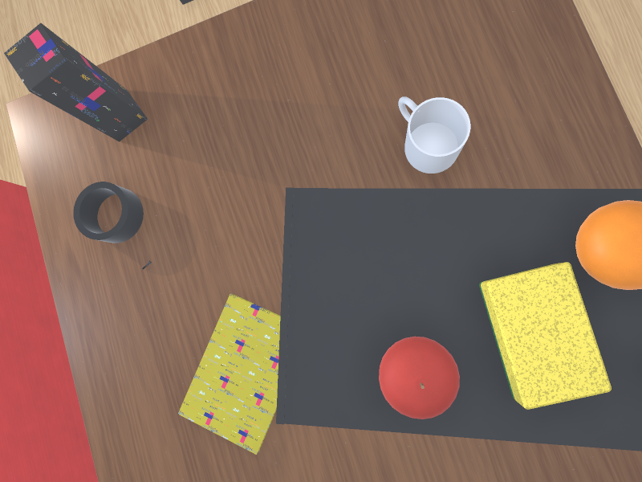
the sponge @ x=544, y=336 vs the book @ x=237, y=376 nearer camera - The sponge.
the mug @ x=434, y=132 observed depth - 72.1 cm.
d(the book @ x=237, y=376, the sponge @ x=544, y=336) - 48.6 cm.
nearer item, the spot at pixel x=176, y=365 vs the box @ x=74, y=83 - The box @ x=74, y=83.
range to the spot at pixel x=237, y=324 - 72.3 cm.
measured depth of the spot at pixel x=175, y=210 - 77.1 cm.
